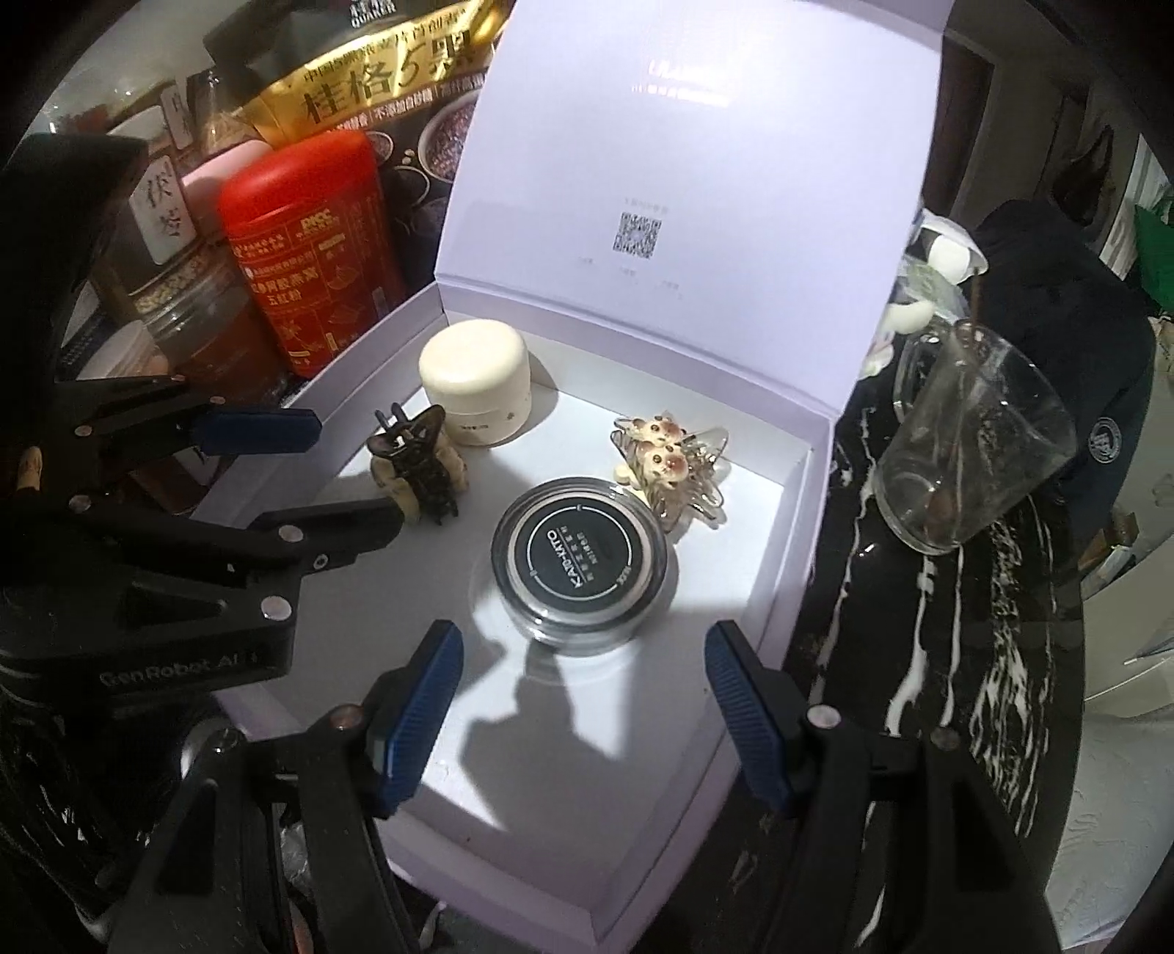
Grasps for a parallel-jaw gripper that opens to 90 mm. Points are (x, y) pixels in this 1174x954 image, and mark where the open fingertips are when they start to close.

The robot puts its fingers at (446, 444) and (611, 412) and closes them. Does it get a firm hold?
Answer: No

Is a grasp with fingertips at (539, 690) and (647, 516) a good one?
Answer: No

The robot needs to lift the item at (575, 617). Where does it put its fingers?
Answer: [[493, 517], [697, 546]]

